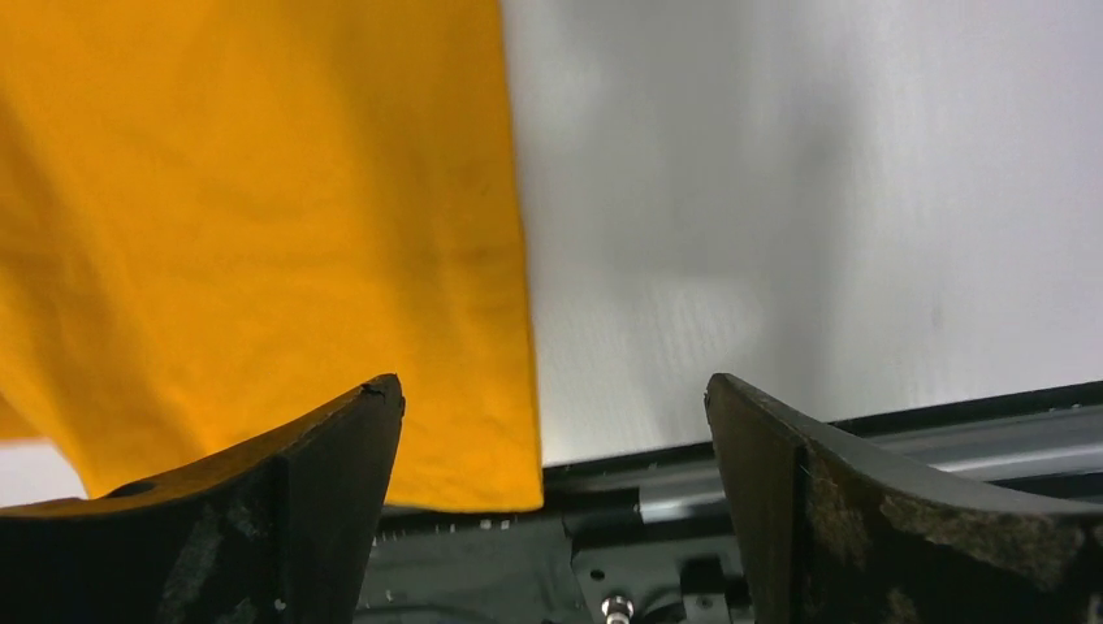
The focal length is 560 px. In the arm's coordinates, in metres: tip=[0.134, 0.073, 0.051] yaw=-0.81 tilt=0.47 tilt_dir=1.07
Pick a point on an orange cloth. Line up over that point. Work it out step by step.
Orange cloth: pixel (262, 250)
Spot straight below the gripper: (577, 309)
Gap right in the image ≈ -0.114 m
Gap up in the image ≈ 0.018 m
Image right, in the arm's axes = (cos(yaw), sin(yaw)) = (cos(-0.81), sin(-0.81)) = (0.689, -0.724)
Image up, in the arm's axes = (-sin(yaw), cos(yaw)) = (0.724, 0.689)
Move = gap right × image right + gap up × image up = -0.114 × (0.689, -0.724) + 0.018 × (0.724, 0.689) = (-0.066, 0.095) m
New position = tip + move = (0.134, 0.073) + (-0.066, 0.095) = (0.068, 0.168) m
Length of the move = √((-0.066)² + 0.095²) = 0.116 m
Lined up already (within 0.02 m)? 0.116 ≥ 0.02, so no
